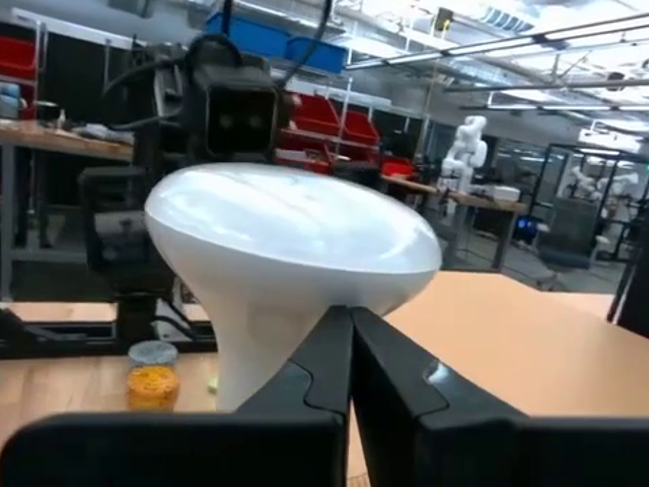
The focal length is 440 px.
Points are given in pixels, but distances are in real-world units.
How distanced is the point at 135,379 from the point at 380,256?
1.556 feet

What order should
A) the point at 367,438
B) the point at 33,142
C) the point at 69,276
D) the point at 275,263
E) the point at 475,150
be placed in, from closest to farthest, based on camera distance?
1. the point at 367,438
2. the point at 275,263
3. the point at 33,142
4. the point at 69,276
5. the point at 475,150

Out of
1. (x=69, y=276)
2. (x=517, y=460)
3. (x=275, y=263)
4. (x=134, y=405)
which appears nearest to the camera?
(x=517, y=460)

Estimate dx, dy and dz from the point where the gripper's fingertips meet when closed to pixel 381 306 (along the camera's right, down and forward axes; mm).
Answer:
(10, -2, 8)

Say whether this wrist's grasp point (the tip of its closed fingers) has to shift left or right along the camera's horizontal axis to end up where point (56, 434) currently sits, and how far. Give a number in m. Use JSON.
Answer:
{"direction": "left", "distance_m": 0.027}

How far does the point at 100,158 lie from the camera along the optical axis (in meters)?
2.48

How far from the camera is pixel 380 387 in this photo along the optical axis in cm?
7.4

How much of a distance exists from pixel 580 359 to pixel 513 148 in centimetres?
505.7

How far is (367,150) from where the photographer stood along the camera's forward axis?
3.89m

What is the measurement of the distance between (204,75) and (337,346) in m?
0.22

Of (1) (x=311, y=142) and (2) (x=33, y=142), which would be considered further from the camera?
(1) (x=311, y=142)

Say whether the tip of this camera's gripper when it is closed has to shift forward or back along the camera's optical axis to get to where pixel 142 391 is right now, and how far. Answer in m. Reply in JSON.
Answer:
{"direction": "forward", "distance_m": 0.374}

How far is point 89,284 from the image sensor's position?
2397 millimetres

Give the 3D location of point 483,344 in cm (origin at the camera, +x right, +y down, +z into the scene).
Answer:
(31.3, 20.0, 87.8)

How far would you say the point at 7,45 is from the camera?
321.5cm

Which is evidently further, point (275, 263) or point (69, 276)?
point (69, 276)

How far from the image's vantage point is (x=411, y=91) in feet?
17.54

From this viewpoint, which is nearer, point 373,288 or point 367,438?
point 367,438

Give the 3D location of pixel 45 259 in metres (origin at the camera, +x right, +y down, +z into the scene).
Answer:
(-1.490, 0.083, 2.249)

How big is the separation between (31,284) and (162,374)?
7.196 ft

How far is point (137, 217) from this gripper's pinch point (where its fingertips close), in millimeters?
171

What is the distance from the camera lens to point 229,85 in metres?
0.25

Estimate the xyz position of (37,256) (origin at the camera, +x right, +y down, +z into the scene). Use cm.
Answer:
(-151.5, 6.8, 221.9)

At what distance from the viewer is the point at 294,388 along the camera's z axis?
6.3 cm

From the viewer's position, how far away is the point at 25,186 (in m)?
2.22

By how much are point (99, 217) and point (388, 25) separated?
5.22 meters

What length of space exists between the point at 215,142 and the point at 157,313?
456mm
